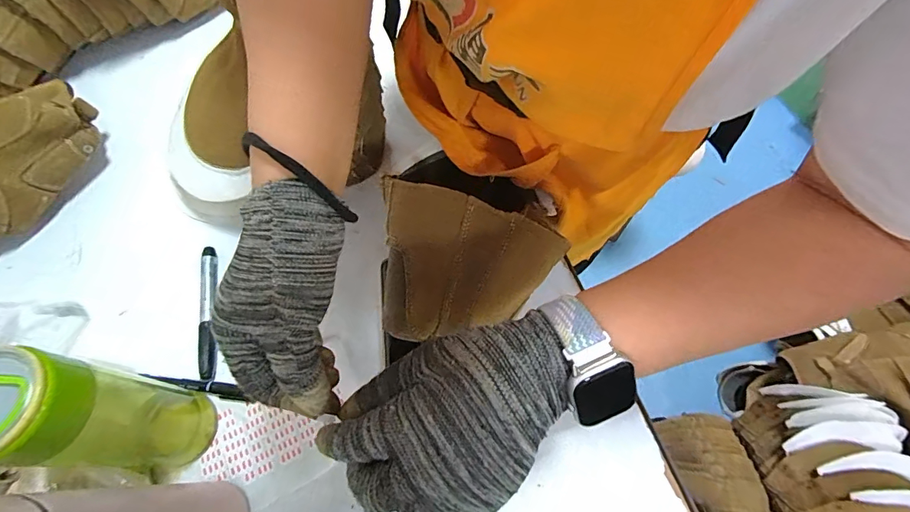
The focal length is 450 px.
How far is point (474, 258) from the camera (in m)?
0.340
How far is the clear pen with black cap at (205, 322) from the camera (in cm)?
44.6
